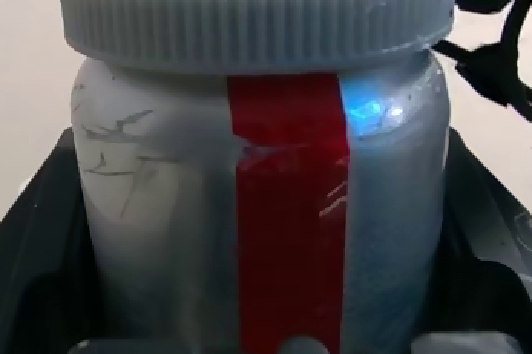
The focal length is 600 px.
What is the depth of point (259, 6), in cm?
6.7
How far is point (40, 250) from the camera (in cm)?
8.0
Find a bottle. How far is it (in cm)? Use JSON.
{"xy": [264, 175], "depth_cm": 6.8}
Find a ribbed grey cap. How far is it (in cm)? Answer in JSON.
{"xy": [259, 5], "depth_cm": 6.7}
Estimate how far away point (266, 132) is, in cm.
6.8
